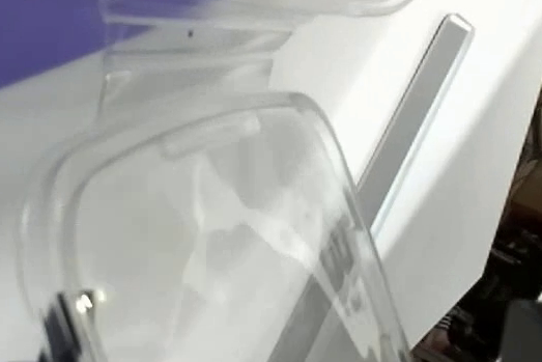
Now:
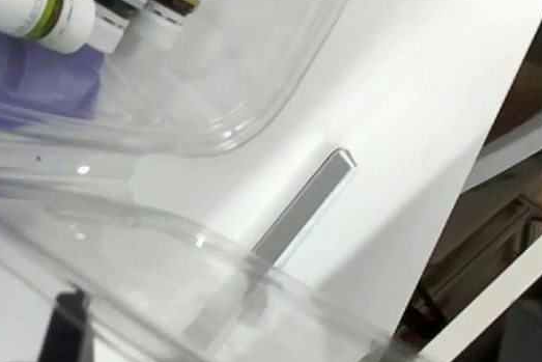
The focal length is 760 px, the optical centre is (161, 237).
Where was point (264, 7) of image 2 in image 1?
out of view
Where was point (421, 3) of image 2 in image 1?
out of view
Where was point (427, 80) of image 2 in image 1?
out of view
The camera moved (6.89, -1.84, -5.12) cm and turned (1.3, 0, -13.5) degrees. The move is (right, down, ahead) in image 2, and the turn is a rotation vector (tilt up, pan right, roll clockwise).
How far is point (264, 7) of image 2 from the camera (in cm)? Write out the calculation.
Same point in image 1: out of view, so can't triangulate
Estimated depth ≈ 34.1 cm
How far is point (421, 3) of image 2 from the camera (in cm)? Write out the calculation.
Same point in image 1: out of view, so can't triangulate
Estimated depth ≈ 41.5 cm
